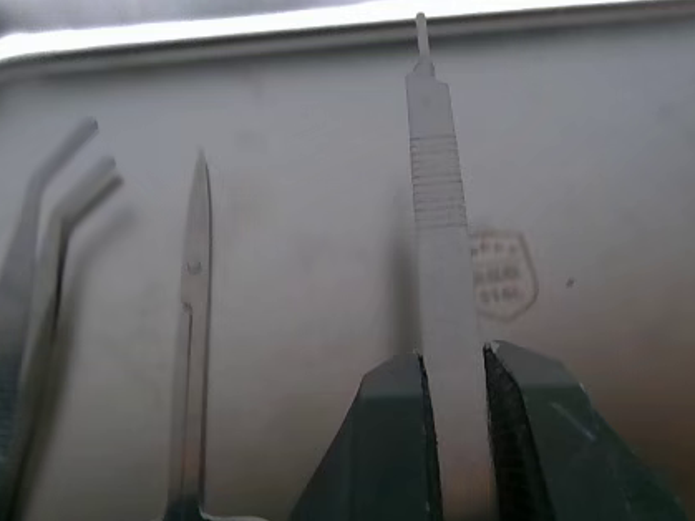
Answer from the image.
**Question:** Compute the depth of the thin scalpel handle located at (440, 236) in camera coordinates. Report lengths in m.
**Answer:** 0.103

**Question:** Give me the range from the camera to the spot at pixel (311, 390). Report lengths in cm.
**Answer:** 13.7

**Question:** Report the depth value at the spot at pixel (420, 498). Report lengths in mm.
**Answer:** 62

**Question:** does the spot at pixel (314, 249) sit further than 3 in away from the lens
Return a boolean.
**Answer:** true

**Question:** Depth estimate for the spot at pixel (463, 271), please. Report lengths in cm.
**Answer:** 9.9

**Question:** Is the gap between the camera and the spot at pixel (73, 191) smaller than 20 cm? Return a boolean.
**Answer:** true

